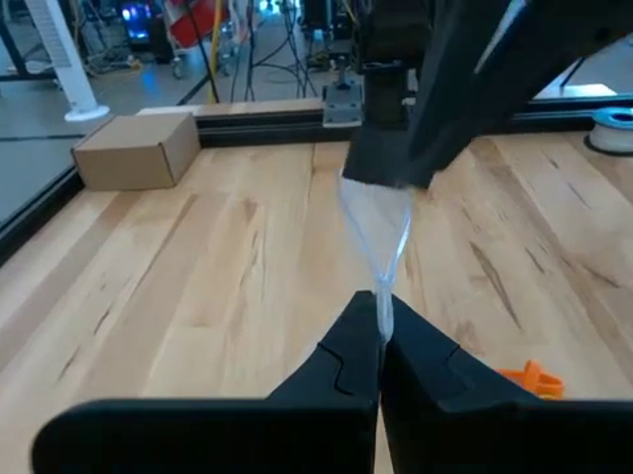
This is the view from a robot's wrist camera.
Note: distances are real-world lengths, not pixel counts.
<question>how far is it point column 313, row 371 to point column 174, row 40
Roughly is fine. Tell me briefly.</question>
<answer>Straight line: 3.88 m.</answer>
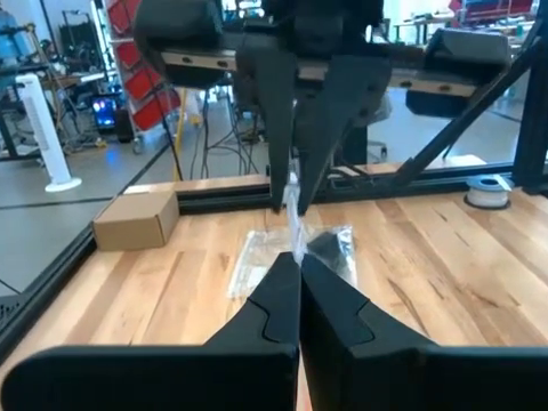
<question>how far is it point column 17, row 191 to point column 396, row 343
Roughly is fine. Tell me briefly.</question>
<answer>Straight line: 3.78 m.</answer>
